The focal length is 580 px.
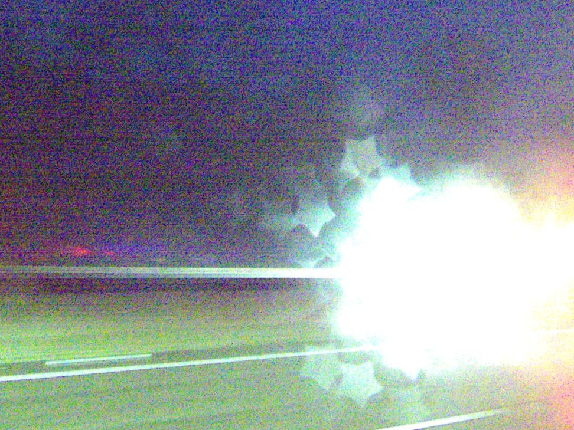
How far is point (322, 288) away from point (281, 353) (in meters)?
2.39

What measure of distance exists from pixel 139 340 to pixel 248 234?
32102mm

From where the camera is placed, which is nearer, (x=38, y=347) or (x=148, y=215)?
(x=38, y=347)

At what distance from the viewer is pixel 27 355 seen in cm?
823

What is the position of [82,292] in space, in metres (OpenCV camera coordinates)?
(-3.17, 1.16, 8.91)

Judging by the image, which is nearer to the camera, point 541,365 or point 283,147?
point 541,365

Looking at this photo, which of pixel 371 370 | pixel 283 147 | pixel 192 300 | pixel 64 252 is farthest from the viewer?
pixel 283 147

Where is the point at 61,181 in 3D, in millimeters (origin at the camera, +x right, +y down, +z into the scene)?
(-16098, -2294, 41545)

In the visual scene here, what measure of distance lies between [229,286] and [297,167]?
38.5 metres

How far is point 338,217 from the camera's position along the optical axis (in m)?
51.3

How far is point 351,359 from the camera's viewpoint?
837 cm

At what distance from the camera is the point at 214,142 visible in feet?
143

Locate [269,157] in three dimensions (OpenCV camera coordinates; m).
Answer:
(-1.32, -3.96, 42.50)

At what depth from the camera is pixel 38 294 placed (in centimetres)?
860

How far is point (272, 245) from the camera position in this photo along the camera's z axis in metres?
46.6

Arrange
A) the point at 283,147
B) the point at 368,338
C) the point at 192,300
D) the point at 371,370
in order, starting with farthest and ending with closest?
the point at 283,147 → the point at 368,338 → the point at 192,300 → the point at 371,370

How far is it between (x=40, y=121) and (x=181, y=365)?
2692 centimetres

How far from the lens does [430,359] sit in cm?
845

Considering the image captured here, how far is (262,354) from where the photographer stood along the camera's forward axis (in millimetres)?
8938

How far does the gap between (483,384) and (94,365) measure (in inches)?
199

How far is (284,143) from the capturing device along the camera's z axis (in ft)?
142

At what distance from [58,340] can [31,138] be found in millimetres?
25808

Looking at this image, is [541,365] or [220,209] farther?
[220,209]
